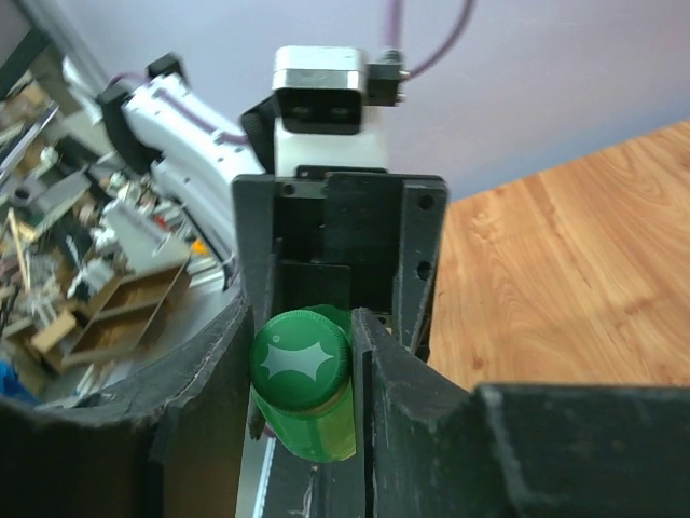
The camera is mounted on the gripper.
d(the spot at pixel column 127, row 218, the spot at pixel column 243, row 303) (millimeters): 977
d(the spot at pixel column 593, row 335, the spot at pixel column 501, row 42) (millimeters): 430
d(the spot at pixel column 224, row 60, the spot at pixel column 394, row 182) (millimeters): 576
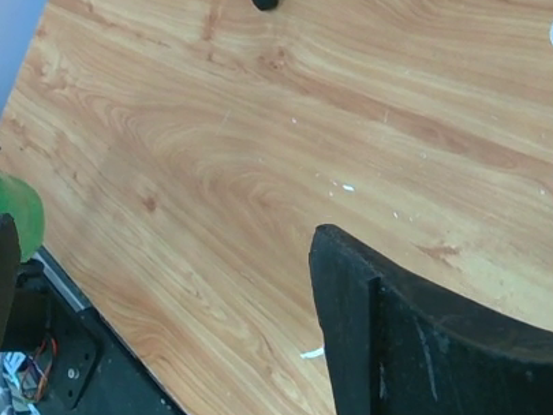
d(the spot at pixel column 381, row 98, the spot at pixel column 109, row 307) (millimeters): 306
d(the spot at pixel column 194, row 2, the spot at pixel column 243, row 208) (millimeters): 210
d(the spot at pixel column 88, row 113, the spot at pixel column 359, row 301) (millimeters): 550
